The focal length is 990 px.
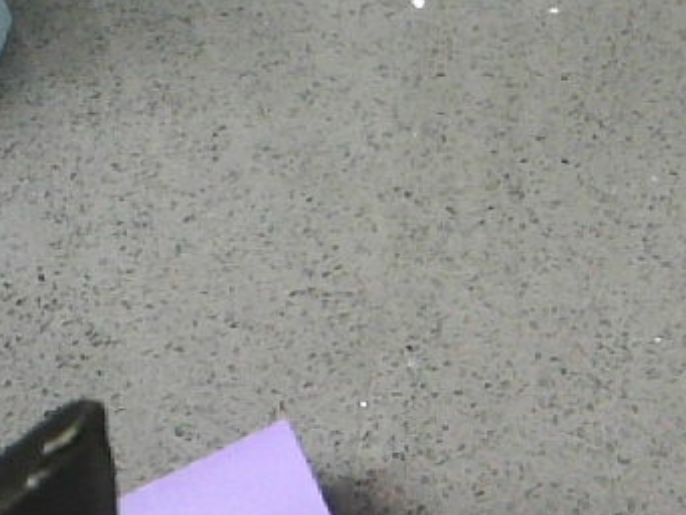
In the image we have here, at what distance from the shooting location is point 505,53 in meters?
0.40

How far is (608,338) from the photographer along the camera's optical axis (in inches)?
13.05

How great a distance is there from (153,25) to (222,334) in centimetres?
15.0

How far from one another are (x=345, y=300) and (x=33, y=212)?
0.12m

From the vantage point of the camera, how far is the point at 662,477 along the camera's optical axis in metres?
0.31

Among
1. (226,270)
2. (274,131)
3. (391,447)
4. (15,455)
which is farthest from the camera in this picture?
(274,131)

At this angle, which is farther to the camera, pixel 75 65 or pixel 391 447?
pixel 75 65

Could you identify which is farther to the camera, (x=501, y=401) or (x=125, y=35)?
(x=125, y=35)

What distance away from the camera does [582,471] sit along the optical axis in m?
0.31

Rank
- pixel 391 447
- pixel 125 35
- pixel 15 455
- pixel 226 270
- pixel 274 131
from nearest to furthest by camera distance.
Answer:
pixel 15 455 → pixel 391 447 → pixel 226 270 → pixel 274 131 → pixel 125 35

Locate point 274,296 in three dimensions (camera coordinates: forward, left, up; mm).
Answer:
(348, 23, -13)

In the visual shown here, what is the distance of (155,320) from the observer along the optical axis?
34.7cm

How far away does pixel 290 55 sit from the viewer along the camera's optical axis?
40.7 centimetres

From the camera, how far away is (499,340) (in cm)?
33.4

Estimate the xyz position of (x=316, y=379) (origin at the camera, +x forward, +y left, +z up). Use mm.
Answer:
(331, 8, -40)

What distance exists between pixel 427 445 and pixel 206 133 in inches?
5.95

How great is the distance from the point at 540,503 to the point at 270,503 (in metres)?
0.10

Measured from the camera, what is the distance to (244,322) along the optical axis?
0.34 meters

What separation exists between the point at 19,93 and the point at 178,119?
65 mm

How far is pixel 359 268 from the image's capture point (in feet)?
1.16

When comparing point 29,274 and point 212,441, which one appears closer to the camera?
point 212,441

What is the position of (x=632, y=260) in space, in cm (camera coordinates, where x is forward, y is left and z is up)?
(34.7, -10.3, -0.1)

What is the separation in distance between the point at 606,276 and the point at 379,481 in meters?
0.11
